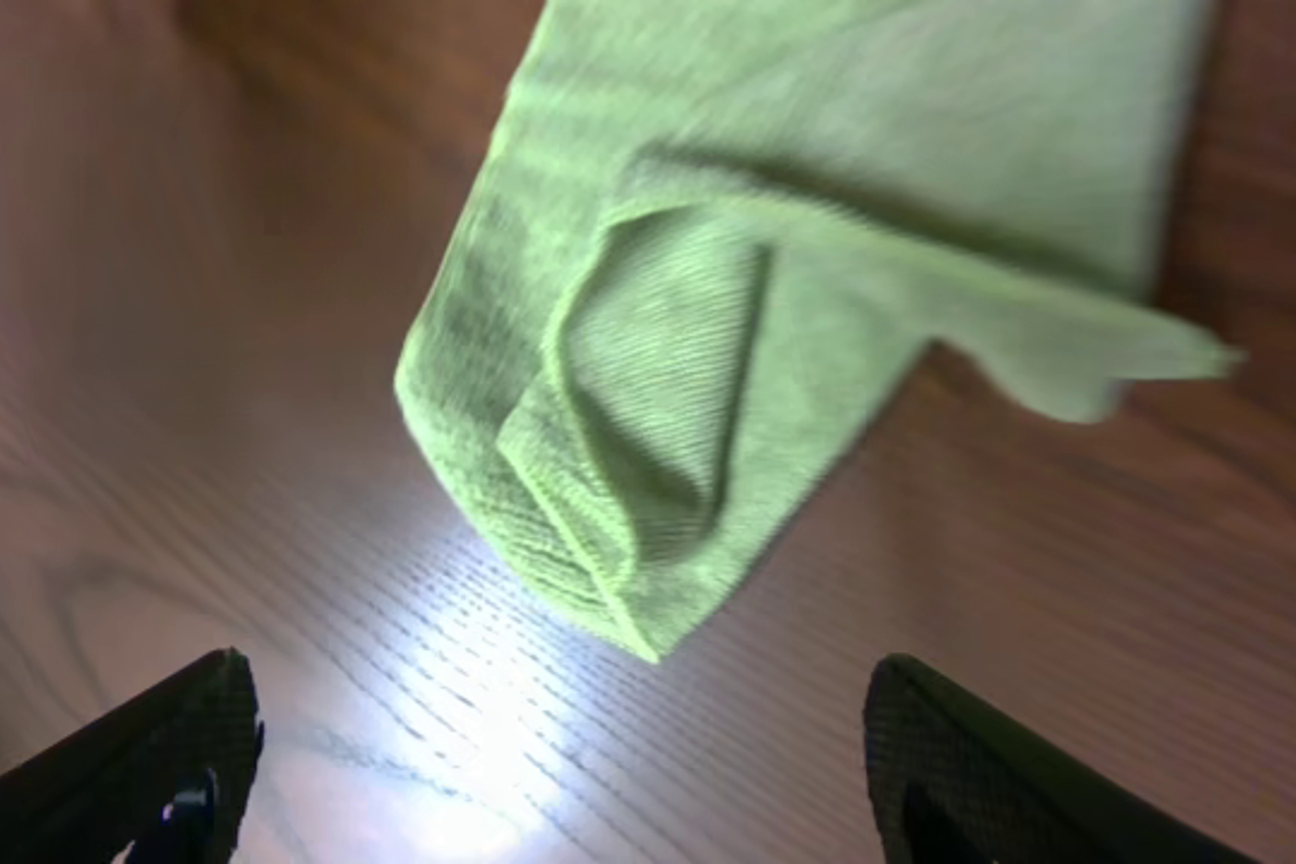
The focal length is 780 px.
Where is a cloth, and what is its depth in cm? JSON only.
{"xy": [807, 183], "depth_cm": 21.8}
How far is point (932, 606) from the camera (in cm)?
21.2
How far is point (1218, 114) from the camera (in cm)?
18.8
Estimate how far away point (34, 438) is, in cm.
32.1
